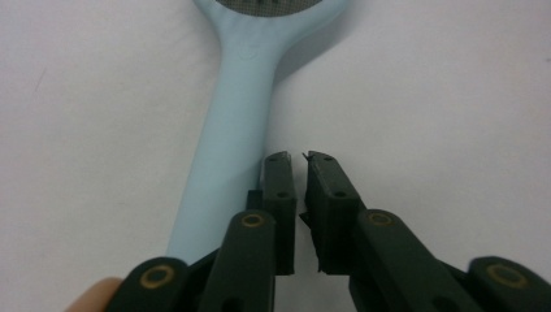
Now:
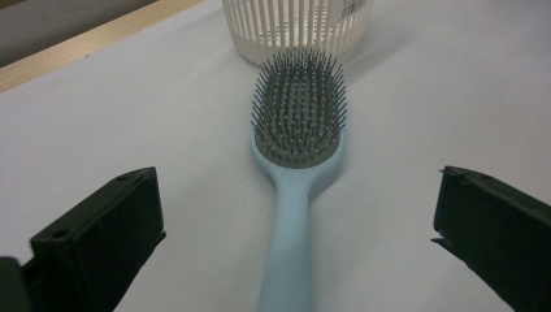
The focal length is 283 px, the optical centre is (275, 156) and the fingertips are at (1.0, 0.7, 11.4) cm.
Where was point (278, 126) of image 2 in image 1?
out of view
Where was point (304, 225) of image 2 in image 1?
[262, 107]
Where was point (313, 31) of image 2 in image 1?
out of view
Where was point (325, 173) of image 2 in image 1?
[311, 29]
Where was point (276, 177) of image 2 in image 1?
[221, 25]
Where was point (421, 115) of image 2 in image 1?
out of view
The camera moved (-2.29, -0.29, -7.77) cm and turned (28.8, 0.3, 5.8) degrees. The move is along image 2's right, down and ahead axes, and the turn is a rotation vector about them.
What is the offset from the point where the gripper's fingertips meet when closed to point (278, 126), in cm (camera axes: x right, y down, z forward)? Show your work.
Same point in image 1: out of view, so can't triangulate
Depth by eye ≈ 19.4 cm
Right of the camera = (x - centre x) · depth / focal length = (278 - 275) · 19.4 / 283 = 0.2 cm
Down from the camera = (y - centre y) · depth / focal length = (126 - 156) · 19.4 / 283 = -2.1 cm
Offset = (right, down, depth) - fingertips = (0.2, -2.1, 19.4) - (1.0, 0.7, 11.4) = (-0.8, -2.8, 8.0) cm
Between the fingers? no
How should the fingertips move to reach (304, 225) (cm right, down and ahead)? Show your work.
Same point in image 1: (262, 107)
Lens distortion: small
Corrected for the turn = (262, 107) rotated by (-28.8, -0.3, -5.8) degrees = (262, 255)
Disparity in x = 262 - 304 = -42 px
Pixels from centre = 262 - 275 = -13 px
Depth = (focal length · move right - pixels from centre · move ahead) / disparity = (283 · (-2.29) - (-13) · (-7.77)) / (-42) = (-648.07 - 101.01) / (-42) = -749.08 / (-42) = 17.8 cm
Right of the camera = (x - centre x) · depth / focal length = (304 - 275) · 17.8 / 283 = 1.8 cm
Down from the camera = (y - centre y) · depth / focal length = (225 - 156) · 17.8 / 283 = 4.3 cm
Offset = (right, down, depth) - fingertips = (1.8, 4.3, 17.8) - (1.0, 0.7, 11.4) = (0.8, 3.6, 6.4) cm
Between the fingers? no
